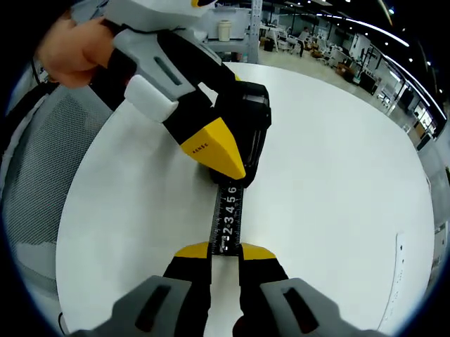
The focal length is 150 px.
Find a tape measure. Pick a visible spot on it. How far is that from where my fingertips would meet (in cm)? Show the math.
Where the fingertips would meet: pixel (232, 241), depth ≈ 12.5 cm
Tape measure: pixel (226, 229), depth ≈ 11.8 cm
Forward = object depth - fingertip depth = 11.8 - 12.5 = -0.7 cm
Right of the fingertips ≈ -0.6 cm
Down from the fingertips ≈ -1.4 cm
Straight-line distance = √(forward² + right² + down²) = √((-0.7)² + (-0.6)² + (-1.4)²) = 1.7 cm
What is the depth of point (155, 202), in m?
0.14
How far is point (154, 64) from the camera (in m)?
0.06
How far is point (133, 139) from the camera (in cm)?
19.0
